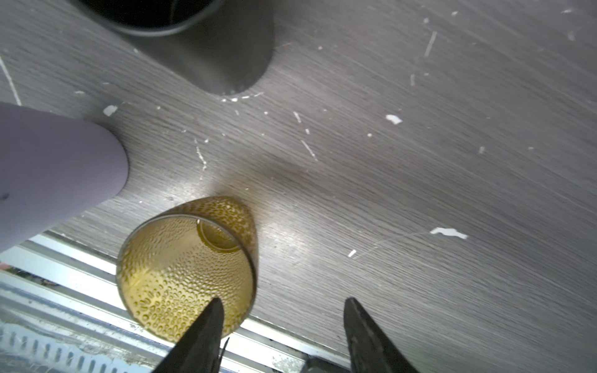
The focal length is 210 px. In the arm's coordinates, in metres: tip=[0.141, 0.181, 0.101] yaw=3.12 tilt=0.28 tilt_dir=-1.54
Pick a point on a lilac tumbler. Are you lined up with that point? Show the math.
Lilac tumbler: at (48, 168)
Going straight down, the gripper lands at: (290, 228)
Error right in the picture ~ -0.132 m
Error up in the picture ~ 0.056 m
Picture right, in the arm's axes = (cos(yaw), sin(yaw)) = (cos(3.12), sin(3.12)) = (-1.000, 0.022)
Picture up, in the arm's axes = (-sin(yaw), cos(yaw)) = (-0.022, -1.000)
Move = error right * picture right + error up * picture up = -0.132 * (-1.000, 0.022) + 0.056 * (-0.022, -1.000) = (0.131, -0.059) m
Goal = tip + move = (0.141, 0.181) + (0.131, -0.059) = (0.272, 0.122) m
Length of the move = sqrt(0.131**2 + (-0.059)**2) = 0.144 m
Lined up (within 0.02 m)? 0.144 >= 0.02, so no
